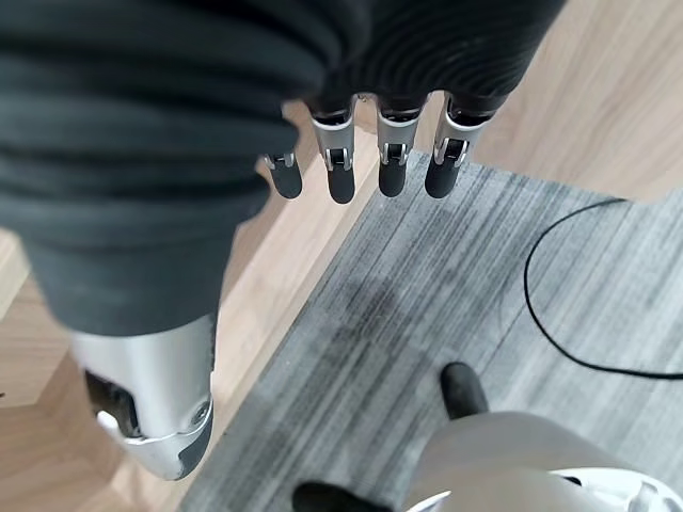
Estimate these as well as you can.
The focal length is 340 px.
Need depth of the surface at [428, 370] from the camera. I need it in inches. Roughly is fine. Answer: 23 inches
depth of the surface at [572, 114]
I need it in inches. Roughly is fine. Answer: 16 inches
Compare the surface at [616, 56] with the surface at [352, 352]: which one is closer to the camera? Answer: the surface at [616, 56]
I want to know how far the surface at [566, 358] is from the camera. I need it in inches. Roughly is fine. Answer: 21 inches
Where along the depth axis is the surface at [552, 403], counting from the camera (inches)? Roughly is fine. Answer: 21 inches
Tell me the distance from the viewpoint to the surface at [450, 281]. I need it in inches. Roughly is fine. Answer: 24 inches
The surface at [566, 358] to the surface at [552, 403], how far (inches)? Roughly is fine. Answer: 3 inches
